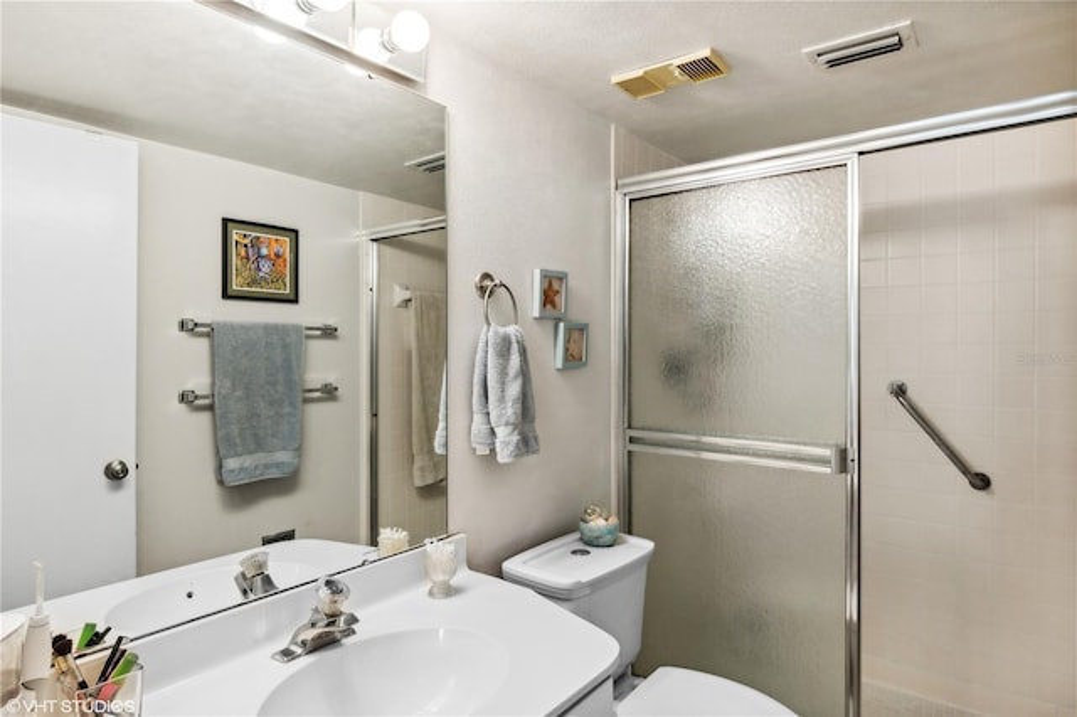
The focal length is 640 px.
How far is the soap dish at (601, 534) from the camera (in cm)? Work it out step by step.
Endpoints: (578, 533), (620, 534)
Actual span ~ 12.2 cm
Span in the image = sqrt((620 - 578)**2 + (534 - 533)**2) = 42 px
Depth = focal length * actual span / span in the image = 640 * 12.2 / 42 = 185.9 cm
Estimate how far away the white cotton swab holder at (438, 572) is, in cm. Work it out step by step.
Endpoints: (438, 540), (444, 598)
Actual span ~ 13.3 cm
Span in the image = sqrt((444 - 438)**2 + (598 - 540)**2) = 58 px
Depth = focal length * actual span / span in the image = 640 * 13.3 / 58 = 146.8 cm
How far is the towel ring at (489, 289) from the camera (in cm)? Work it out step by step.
Endpoints: (481, 272), (517, 324)
Actual span ~ 17.1 cm
Span in the image = sqrt((517 - 481)**2 + (324 - 272)**2) = 63 px
Depth = focal length * actual span / span in the image = 640 * 17.1 / 63 = 173.7 cm
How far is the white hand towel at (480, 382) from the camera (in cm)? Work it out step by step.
Endpoints: (484, 326), (483, 455)
Actual span ~ 33.9 cm
Span in the image = sqrt((484 - 483)**2 + (455 - 326)**2) = 129 px
Depth = focal length * actual span / span in the image = 640 * 33.9 / 129 = 168.2 cm
